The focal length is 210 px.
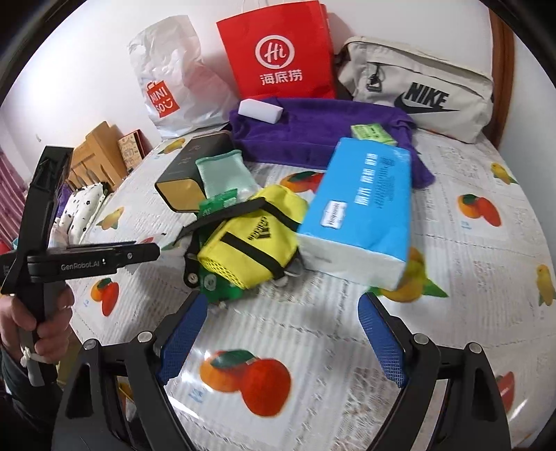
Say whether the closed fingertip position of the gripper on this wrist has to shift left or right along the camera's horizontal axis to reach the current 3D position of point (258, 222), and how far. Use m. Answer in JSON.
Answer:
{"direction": "left", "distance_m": 0.023}

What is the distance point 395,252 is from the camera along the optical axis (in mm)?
138

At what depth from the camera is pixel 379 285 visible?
17.2cm

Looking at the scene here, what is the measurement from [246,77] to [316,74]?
0.534ft

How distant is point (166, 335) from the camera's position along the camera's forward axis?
7.0 centimetres

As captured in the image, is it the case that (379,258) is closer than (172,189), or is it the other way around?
(379,258)

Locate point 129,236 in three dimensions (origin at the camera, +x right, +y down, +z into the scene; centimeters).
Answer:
(-25.3, 0.1, 28.8)

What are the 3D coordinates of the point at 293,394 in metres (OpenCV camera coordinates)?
(0.009, 0.126, 0.136)

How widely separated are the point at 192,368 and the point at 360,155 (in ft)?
0.885

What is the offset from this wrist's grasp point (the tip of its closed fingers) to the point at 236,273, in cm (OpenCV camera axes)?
(-3.6, -0.8, 2.9)

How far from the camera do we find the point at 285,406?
0.130 meters

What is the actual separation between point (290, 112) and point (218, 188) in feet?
0.938

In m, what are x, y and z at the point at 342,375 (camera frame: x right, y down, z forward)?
(0.047, 0.111, 0.139)

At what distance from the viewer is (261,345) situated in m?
0.166

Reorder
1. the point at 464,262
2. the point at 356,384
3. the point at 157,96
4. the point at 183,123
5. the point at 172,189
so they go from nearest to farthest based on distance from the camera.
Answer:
the point at 356,384 < the point at 464,262 < the point at 172,189 < the point at 157,96 < the point at 183,123

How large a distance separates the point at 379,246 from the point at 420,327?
8.8 cm

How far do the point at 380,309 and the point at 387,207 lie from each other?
0.095 metres

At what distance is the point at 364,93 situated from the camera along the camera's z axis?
34.3 cm

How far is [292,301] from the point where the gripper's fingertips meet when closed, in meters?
0.061

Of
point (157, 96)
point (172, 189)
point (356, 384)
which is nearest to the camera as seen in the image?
point (356, 384)

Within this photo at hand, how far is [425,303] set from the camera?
15.6 cm

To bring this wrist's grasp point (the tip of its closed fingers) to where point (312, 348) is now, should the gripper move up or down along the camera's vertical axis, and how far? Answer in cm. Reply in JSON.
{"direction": "down", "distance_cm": 5.6}

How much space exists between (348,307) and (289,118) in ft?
1.253

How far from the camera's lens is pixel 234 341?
17.1cm

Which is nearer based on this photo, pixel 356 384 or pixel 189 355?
pixel 356 384

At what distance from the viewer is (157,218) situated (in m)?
0.300

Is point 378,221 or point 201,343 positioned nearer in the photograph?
point 378,221
